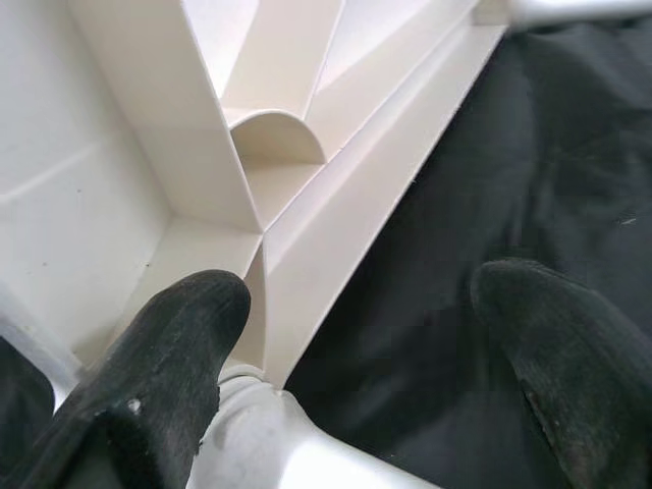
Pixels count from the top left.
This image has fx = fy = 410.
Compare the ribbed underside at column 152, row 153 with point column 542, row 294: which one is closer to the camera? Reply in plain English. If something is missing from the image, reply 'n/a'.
Pretty sure it's point column 542, row 294.
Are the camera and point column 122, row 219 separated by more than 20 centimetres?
No.
